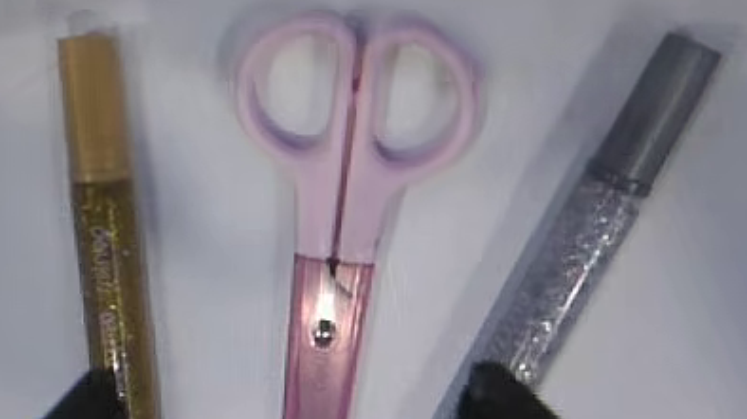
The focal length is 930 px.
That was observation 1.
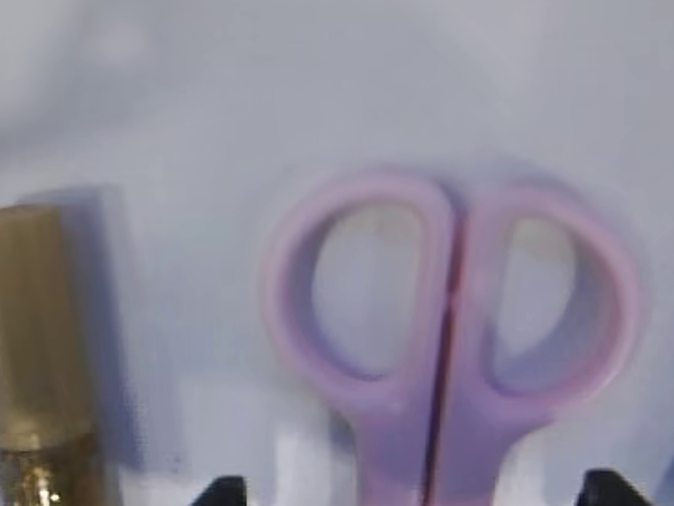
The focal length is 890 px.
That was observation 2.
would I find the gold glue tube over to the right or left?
Left.
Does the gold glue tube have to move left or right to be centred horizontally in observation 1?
Right.
